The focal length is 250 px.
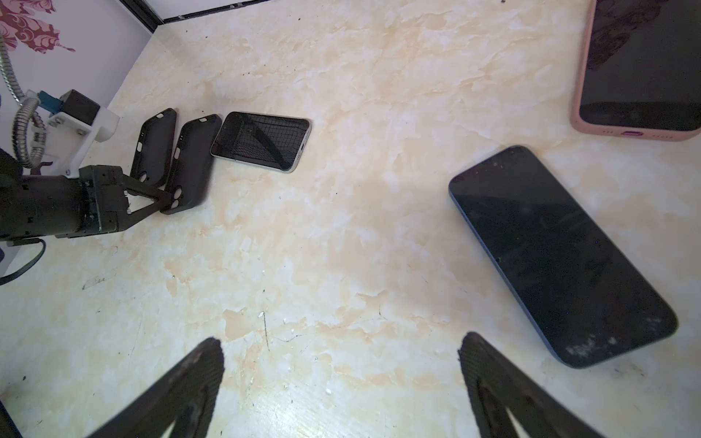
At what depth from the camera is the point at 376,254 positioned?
0.750ft

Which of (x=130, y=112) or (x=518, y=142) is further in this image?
(x=130, y=112)

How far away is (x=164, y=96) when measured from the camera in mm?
474

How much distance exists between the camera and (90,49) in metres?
0.56

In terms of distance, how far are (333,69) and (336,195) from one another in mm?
178

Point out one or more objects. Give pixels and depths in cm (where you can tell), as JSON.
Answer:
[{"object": "blue phone", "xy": [561, 257], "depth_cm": 17.4}, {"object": "pink-cased phone", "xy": [641, 64]}]

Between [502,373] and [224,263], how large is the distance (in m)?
0.28

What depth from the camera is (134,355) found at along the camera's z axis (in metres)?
0.29

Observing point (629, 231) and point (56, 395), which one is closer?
point (629, 231)

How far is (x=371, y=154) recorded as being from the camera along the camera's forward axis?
0.27 m

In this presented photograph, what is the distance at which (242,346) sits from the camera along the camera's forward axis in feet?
0.80

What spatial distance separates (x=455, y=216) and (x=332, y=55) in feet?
0.89

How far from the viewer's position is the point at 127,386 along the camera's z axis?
0.28 metres

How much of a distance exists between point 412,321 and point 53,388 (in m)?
0.46

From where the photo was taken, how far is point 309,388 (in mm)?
210

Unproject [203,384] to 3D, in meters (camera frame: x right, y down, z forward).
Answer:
(-0.046, 0.055, 0.082)

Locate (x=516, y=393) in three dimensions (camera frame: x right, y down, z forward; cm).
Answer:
(4.8, 4.7, 6.6)

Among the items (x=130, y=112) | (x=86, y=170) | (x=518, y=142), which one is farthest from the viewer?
(x=130, y=112)
